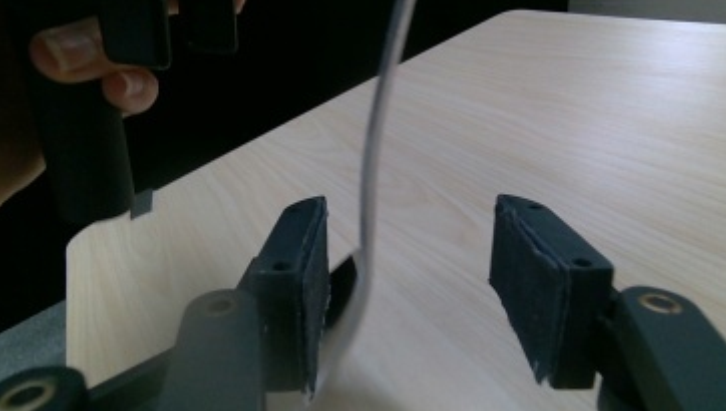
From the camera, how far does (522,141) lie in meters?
0.34

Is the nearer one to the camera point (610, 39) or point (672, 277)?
point (672, 277)

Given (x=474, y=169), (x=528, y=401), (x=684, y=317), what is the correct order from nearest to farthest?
1. (x=684, y=317)
2. (x=528, y=401)
3. (x=474, y=169)

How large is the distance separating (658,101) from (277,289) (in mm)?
364

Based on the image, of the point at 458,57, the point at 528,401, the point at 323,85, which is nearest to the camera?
the point at 528,401

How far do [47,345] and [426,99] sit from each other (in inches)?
53.28

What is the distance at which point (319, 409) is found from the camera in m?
0.21

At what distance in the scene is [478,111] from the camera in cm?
39.3

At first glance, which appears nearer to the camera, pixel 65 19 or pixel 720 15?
pixel 65 19

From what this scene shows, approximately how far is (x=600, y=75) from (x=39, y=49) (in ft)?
1.32

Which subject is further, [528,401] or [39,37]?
[528,401]

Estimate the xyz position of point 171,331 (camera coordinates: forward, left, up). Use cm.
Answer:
(27.9, 12.1, -8.0)

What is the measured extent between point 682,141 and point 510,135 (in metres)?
0.12

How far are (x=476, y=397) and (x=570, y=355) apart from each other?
0.433ft

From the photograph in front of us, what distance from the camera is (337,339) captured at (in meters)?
0.24

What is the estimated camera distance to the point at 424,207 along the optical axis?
0.31 metres

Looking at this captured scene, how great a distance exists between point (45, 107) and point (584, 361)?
0.20m

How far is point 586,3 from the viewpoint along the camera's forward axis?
4.828 ft

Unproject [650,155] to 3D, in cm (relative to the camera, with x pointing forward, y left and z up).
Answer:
(28.4, -19.1, 3.3)

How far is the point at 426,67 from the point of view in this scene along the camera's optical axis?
0.51 metres

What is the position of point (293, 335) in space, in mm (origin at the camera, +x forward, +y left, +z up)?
(74, 12, -22)

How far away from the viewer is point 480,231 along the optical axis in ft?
0.89

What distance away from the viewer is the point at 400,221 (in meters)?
0.30
